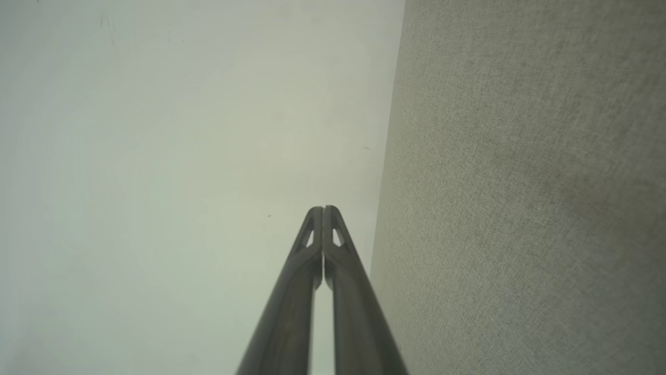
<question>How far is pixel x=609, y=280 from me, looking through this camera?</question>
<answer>roughly 10.4 centimetres</answer>
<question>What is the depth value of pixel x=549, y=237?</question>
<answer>roughly 13.1 centimetres</answer>
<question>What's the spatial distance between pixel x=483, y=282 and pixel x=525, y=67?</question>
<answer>roughly 13.8 centimetres</answer>
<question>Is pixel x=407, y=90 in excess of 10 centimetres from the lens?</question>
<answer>yes</answer>
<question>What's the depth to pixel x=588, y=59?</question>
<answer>roughly 10.8 centimetres</answer>
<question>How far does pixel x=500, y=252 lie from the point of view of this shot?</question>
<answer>roughly 16.3 centimetres</answer>
